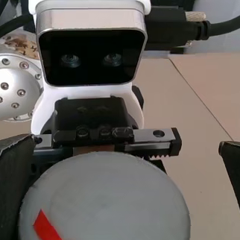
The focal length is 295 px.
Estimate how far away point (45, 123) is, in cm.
15.0
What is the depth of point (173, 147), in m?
0.131
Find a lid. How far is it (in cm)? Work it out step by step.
Location: (101, 226)
Edge pixels: (22, 204), (189, 232)
Span in the image = sqrt((189 - 22)**2 + (232 - 204)**2) = 169 px
Physical span ~ 4.4 cm
Distance from the camera = focal length * physical span / span in the image = 295 * 4.4 / 169 = 7.7 cm
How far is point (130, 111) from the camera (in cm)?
14.6
